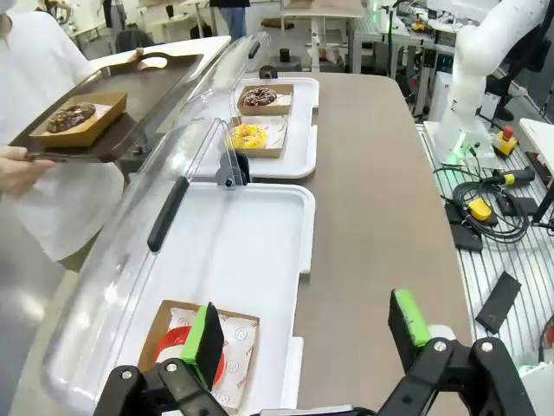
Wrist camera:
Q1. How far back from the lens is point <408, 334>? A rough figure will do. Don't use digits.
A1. ten centimetres

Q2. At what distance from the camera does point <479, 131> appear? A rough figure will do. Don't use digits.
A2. seventy-nine centimetres

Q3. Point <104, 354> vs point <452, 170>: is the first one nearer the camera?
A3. yes

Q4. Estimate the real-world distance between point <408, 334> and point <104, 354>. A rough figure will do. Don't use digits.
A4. twenty-four centimetres

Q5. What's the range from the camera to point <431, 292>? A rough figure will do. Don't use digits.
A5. forty-three centimetres

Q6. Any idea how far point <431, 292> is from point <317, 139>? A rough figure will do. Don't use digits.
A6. forty-two centimetres

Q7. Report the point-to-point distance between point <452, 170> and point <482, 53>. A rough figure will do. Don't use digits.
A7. thirty-six centimetres

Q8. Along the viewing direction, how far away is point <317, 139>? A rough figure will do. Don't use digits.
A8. seventy centimetres

